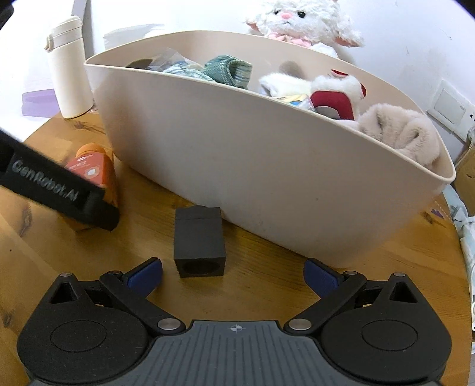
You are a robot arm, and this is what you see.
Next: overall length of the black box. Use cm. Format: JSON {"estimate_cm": 5.2}
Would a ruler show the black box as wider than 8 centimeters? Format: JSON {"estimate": false}
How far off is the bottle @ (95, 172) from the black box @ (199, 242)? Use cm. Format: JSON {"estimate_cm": 11.0}
